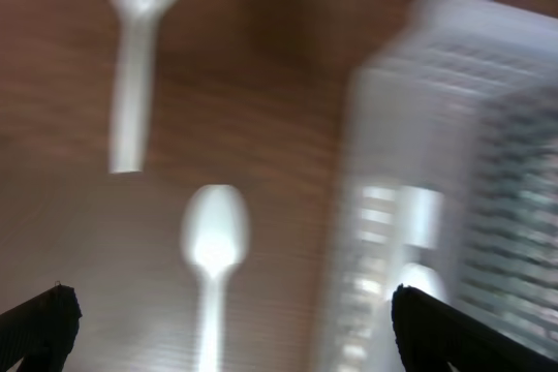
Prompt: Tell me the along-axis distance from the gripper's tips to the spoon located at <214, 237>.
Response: About 12.9 cm.

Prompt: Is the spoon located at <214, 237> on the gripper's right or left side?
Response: Going by the photo, left.

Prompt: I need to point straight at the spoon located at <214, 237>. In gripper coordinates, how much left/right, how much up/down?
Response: It's 1.2 cm left and 6.6 cm down in the gripper's frame.

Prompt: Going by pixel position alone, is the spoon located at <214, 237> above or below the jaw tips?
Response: In the camera image, the spoon located at <214, 237> is above the jaw tips.

